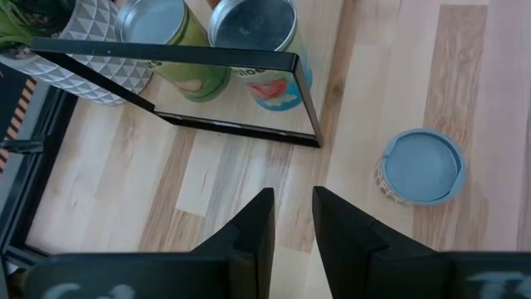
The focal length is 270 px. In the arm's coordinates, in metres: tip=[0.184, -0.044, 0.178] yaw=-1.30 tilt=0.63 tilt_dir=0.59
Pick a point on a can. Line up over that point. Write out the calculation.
Can: at (159, 22)
Spot straight below the gripper: (318, 212)
Offset right in the image ~ -0.117 m
Offset up in the image ~ 0.154 m
Image right, in the arm's axes = (cos(yaw), sin(yaw)) = (cos(-1.30), sin(-1.30)) = (0.267, -0.964)
Image up, in the arm's axes = (-sin(yaw), cos(yaw)) = (0.964, 0.267)
Move = offset right * image right + offset up * image up = -0.117 * (0.267, -0.964) + 0.154 * (0.964, 0.267) = (0.117, 0.154) m
New position = tip + move = (0.184, -0.044) + (0.117, 0.154) = (0.301, 0.110) m
Distance to move = sqrt(0.117**2 + 0.154**2) = 0.193 m
Lined up before the move (within 0.02 m)? 0.193 >= 0.02, so no
